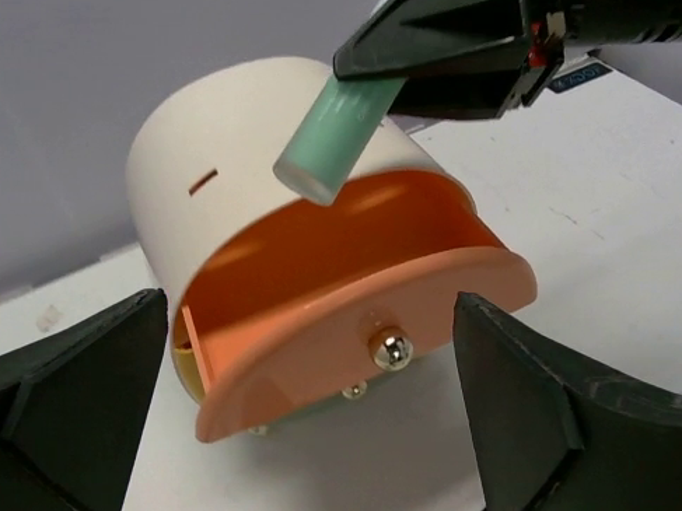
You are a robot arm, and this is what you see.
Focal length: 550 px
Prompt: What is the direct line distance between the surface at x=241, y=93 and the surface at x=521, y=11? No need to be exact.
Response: approx. 8 inches

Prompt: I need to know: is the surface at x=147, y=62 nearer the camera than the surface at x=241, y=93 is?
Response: nope

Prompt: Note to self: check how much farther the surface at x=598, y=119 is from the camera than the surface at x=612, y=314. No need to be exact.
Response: approx. 8 inches

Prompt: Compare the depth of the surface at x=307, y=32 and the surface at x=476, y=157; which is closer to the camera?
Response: the surface at x=307, y=32

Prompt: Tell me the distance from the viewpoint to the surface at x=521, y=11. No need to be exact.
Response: approx. 8 inches

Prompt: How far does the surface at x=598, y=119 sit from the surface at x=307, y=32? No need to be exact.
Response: approx. 16 inches

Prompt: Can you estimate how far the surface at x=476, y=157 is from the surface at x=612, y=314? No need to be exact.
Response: approx. 10 inches

